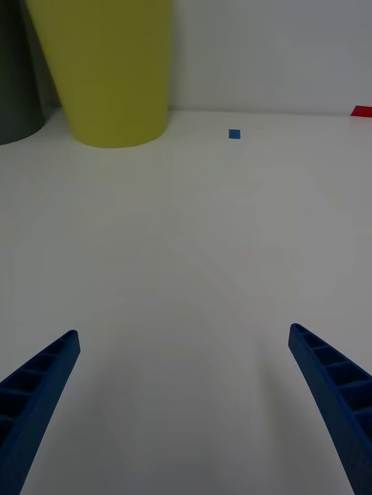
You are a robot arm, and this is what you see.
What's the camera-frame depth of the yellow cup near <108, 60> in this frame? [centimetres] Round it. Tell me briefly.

Around 37 cm.

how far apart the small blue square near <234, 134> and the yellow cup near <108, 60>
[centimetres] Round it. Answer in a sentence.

It's about 22 cm.

